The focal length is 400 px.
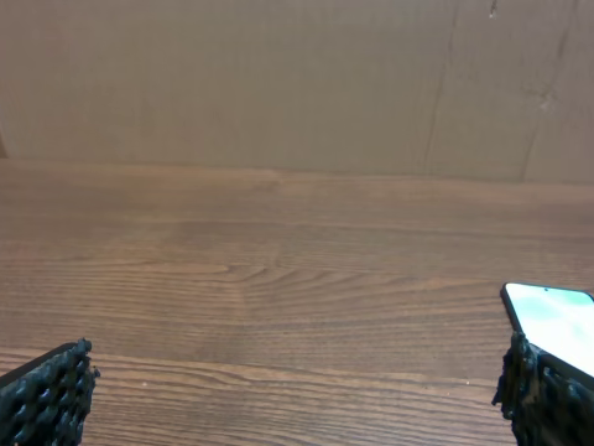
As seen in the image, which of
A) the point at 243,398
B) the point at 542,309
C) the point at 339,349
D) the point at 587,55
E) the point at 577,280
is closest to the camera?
the point at 243,398

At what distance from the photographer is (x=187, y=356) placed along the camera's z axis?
30.5cm

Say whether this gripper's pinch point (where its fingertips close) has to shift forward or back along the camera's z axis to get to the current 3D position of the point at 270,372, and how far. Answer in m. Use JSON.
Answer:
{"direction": "forward", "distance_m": 0.200}

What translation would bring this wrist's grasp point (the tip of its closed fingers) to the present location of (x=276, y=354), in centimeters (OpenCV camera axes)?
(-1.2, 6.8, 21.4)

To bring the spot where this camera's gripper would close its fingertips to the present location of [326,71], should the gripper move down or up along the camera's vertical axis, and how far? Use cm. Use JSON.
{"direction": "up", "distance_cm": 24.4}

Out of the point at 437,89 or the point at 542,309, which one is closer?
the point at 542,309

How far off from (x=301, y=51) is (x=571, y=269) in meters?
0.414

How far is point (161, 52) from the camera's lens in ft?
1.825

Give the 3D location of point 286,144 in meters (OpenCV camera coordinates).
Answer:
(-0.017, -0.119, 0.609)

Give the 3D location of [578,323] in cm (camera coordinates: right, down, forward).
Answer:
(23.3, 8.4, 33.7)

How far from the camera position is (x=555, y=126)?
22.75 inches

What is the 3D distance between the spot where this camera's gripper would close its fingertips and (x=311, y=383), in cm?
21.0

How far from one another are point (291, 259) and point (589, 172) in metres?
0.493

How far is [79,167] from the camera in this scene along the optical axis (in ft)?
2.015

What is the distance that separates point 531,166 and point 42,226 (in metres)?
0.670

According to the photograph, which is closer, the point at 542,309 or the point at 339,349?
the point at 339,349

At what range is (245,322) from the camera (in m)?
0.338

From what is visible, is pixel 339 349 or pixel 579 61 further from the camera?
pixel 579 61

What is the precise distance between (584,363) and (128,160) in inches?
24.50

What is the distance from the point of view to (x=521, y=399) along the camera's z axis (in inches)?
3.50

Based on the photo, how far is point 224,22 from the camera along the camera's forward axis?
0.535 meters

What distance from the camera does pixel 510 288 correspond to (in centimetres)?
37.7

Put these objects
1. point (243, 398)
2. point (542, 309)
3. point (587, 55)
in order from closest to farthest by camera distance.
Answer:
point (243, 398) < point (542, 309) < point (587, 55)

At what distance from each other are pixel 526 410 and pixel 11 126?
75.7 cm

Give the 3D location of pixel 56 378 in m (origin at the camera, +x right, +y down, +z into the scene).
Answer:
(-0.048, 0.031, 0.077)

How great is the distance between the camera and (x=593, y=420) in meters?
0.070

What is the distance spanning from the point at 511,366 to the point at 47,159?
0.726 metres
